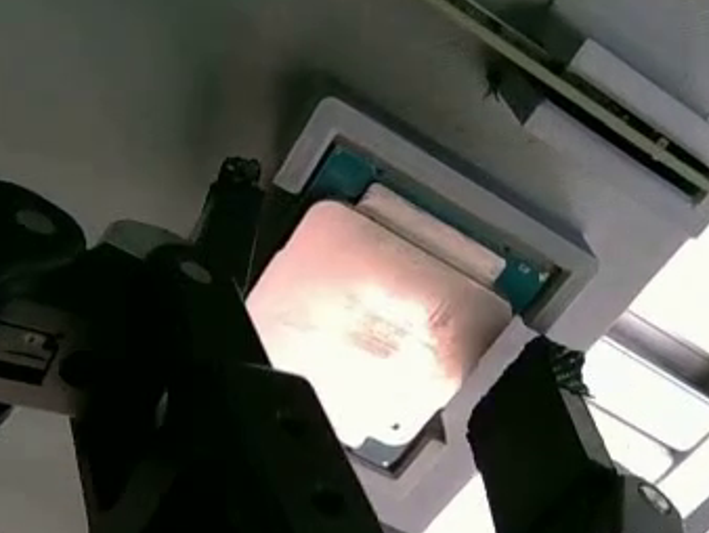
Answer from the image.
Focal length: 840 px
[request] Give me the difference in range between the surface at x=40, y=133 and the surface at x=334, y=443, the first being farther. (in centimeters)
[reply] 6.4
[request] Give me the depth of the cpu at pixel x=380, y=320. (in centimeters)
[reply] 15.0
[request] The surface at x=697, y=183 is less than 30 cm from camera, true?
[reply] Yes.
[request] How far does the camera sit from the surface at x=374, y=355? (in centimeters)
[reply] 15.4
